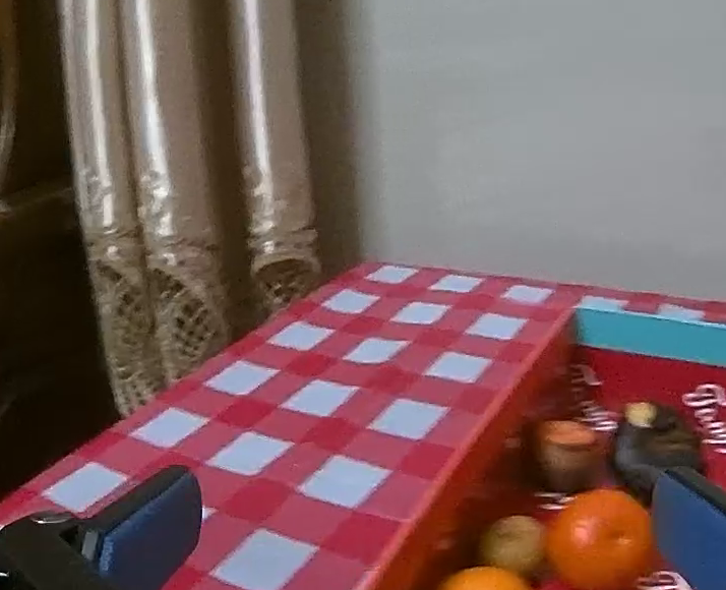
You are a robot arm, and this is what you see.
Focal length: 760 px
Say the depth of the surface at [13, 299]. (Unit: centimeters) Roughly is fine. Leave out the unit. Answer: 69
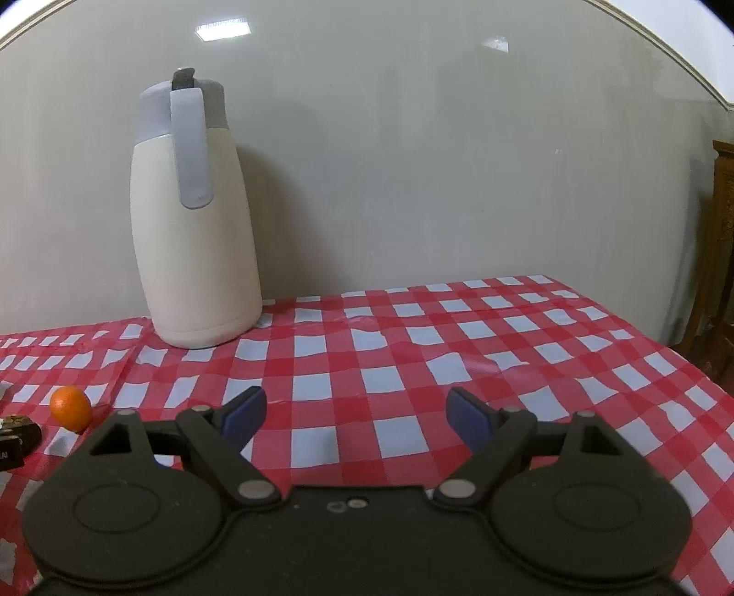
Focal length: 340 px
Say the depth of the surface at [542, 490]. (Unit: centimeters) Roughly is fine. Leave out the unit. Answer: 5
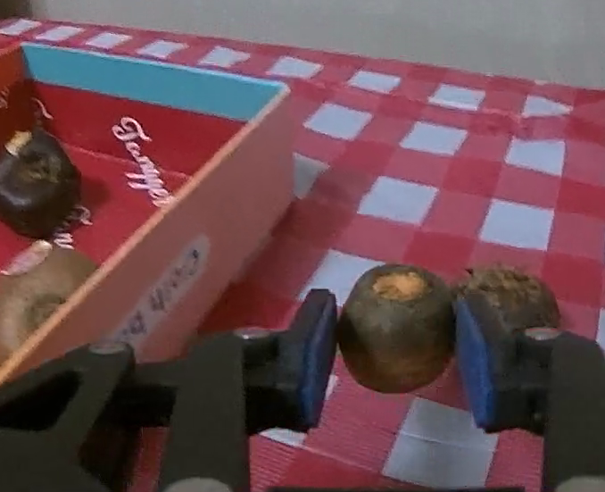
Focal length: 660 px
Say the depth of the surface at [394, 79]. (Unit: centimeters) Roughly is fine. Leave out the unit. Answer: 42
